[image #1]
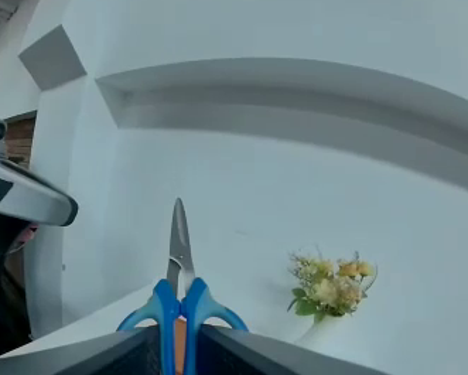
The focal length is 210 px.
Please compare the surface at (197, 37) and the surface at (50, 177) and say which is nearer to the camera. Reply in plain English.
That would be the surface at (197, 37).
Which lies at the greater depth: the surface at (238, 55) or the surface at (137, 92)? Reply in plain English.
Looks like the surface at (137, 92).
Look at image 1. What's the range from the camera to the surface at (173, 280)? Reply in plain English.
About 11.8 cm from the camera.
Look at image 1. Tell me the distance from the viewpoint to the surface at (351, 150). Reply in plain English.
About 57.3 cm from the camera.
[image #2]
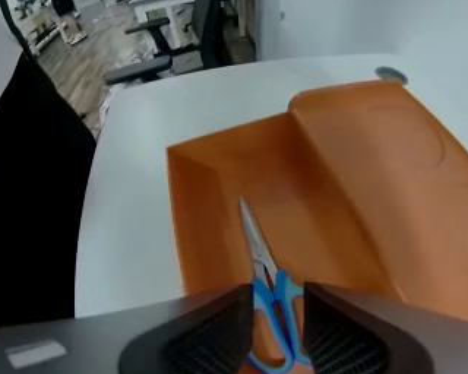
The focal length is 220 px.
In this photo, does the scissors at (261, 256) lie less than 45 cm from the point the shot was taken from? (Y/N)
Y.
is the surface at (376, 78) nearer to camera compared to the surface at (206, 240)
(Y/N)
N.
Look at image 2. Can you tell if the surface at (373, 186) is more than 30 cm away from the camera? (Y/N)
N.
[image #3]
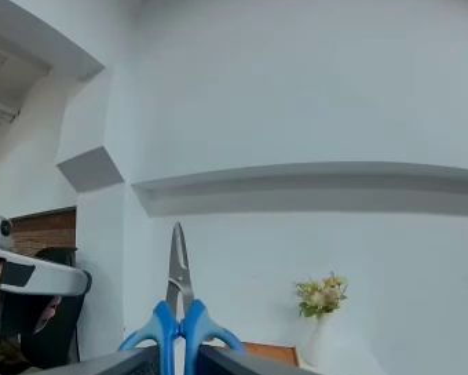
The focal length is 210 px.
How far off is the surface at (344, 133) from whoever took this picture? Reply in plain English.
Roughly 78.3 cm.
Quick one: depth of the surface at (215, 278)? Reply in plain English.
Approximately 89.3 cm.
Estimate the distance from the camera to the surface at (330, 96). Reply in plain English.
Its depth is about 83.5 cm.
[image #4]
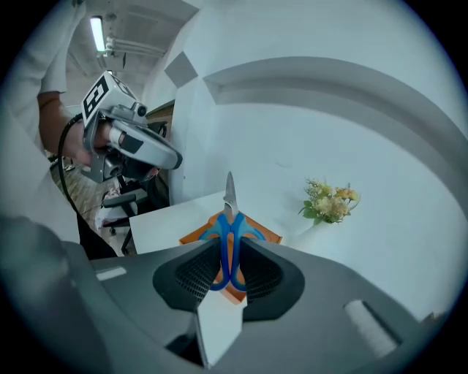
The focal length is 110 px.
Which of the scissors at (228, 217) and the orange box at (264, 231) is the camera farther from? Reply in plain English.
The orange box is the farther one.
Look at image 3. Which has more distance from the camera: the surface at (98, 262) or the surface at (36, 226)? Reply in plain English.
The farther one is the surface at (36, 226).
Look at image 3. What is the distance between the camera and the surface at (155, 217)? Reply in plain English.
Maybe 104.9 cm.
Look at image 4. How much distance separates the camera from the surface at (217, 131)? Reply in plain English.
I'd estimate 75.5 cm.
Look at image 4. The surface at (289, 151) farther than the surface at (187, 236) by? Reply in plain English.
I'd say 15.9 cm.
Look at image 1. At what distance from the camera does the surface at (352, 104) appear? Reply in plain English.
About 57.7 cm.
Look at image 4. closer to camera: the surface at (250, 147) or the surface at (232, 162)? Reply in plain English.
The surface at (250, 147), it seems.
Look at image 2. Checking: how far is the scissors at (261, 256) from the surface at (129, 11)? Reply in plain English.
My estimate is 464.3 cm.
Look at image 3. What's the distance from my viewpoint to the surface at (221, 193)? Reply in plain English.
Close to 99.6 cm.
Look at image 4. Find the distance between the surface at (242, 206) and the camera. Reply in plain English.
Maybe 63.8 cm.
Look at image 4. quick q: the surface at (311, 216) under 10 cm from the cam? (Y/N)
N.
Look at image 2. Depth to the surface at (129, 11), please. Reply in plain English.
That's 312.9 cm.
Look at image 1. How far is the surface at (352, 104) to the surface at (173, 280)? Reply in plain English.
Around 65.6 cm, point to point.
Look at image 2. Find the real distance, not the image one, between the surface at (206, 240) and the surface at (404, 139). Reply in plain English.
I get 20.5 cm.
